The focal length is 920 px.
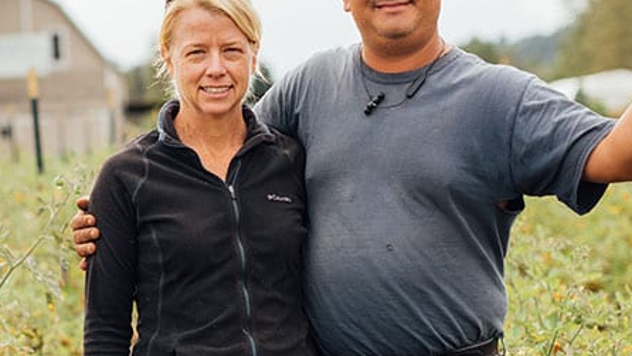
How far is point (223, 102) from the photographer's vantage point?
2.01 m

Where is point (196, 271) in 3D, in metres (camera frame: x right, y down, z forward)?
(-0.25, 0.20, 1.94)

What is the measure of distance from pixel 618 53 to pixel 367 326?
1460 inches

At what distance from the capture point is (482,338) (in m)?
2.08

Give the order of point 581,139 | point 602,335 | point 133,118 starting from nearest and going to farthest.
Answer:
point 581,139 < point 602,335 < point 133,118

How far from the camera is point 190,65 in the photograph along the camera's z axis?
200 cm

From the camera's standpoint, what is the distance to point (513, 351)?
2.37m

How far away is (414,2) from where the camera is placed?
2109 millimetres

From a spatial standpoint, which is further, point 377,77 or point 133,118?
point 133,118

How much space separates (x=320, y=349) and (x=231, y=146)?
512mm

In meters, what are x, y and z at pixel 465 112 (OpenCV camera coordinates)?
(0.33, -0.14, 2.04)

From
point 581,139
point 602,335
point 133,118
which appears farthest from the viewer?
point 133,118

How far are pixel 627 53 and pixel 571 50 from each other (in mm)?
3461

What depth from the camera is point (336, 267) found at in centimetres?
205

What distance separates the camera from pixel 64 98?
28377 millimetres

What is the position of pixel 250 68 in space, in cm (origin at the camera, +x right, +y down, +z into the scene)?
(-15, -24, 206)

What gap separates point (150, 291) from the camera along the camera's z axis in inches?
77.6

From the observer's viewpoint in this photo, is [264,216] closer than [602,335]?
Yes

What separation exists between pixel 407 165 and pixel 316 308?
0.38 m

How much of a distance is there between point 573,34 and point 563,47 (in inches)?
29.2

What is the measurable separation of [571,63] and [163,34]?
38.5 meters

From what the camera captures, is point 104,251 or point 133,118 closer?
point 104,251

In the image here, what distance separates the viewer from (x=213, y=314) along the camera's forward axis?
1.93 meters
